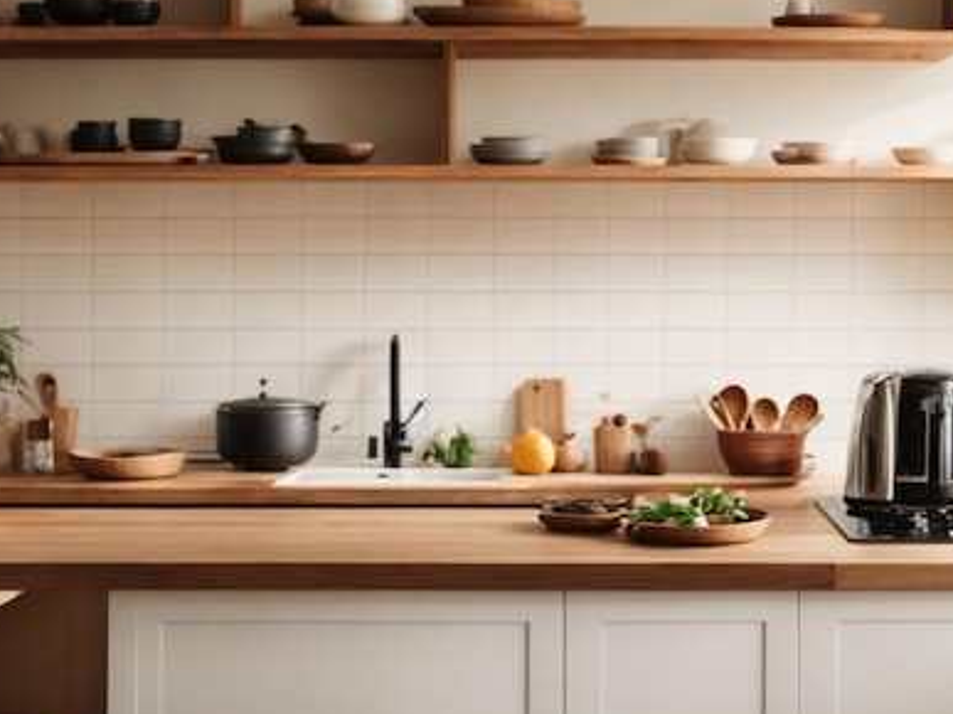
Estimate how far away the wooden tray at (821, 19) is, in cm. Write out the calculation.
Opposite edges: (771, 19), (884, 19)
True size ≈ 31.9 cm
Apparent size = 884 − 771 = 113 px
Focal length ≈ 1790 px
Depth = focal length × true size ÷ apparent size = 1790 × 31.9 ÷ 113 = 505.3 cm
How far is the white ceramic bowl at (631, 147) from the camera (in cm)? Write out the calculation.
Opposite edges: (594, 147), (658, 147)
True size ≈ 18.0 cm
Apparent size = 658 − 594 = 64 px
Depth = focal length × true size ÷ apparent size = 1790 × 18.0 ÷ 64 = 503.4 cm
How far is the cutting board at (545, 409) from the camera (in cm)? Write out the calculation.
Opposite edges: (554, 377), (554, 442)
True size ≈ 19.6 cm
Apparent size = 442 − 377 = 65 px
Depth = focal length × true size ÷ apparent size = 1790 × 19.6 ÷ 65 = 539.8 cm
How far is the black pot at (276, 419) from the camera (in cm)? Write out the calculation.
Opposite edges: (214, 421), (320, 421)
True size ≈ 30.3 cm
Apparent size = 320 − 214 = 106 px
Depth = focal length × true size ÷ apparent size = 1790 × 30.3 ÷ 106 = 511.7 cm
